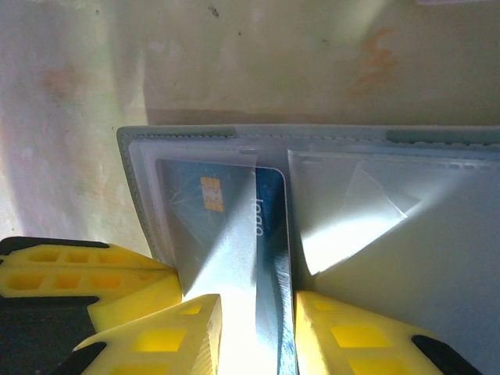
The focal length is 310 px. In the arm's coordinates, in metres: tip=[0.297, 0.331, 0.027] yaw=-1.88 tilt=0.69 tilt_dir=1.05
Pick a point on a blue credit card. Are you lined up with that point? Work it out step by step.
Blue credit card: at (230, 226)
Spot straight below the gripper: (266, 299)
Offset right in the image ≈ -0.013 m
Offset up in the image ≈ 0.022 m
Image right, in the arm's axes = (cos(yaw), sin(yaw)) = (cos(-1.88), sin(-1.88)) = (-0.304, -0.953)
Image up, in the arm's axes = (-sin(yaw), cos(yaw)) = (0.953, -0.304)
Move = offset right × image right + offset up × image up = -0.013 × (-0.304, -0.953) + 0.022 × (0.953, -0.304) = (0.025, 0.006) m
Target = tip + move = (0.297, 0.331) + (0.025, 0.006) = (0.322, 0.337) m
Length of the move = √(0.025² + 0.006²) = 0.026 m
Lined up (within 0.02 m)? 0.026 ≥ 0.02, so no
